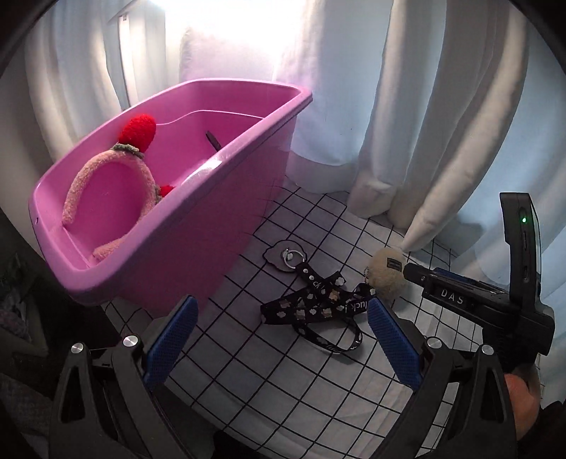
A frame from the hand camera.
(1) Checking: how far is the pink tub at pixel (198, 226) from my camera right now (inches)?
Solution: 6.4 in
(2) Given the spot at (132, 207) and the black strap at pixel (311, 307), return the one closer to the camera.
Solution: The black strap at pixel (311, 307)
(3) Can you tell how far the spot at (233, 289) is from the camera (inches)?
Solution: 10.9 in
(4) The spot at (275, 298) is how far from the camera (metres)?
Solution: 0.275 m
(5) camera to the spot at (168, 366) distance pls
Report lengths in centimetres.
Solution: 6.9 cm
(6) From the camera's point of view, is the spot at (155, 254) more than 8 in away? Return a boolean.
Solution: False
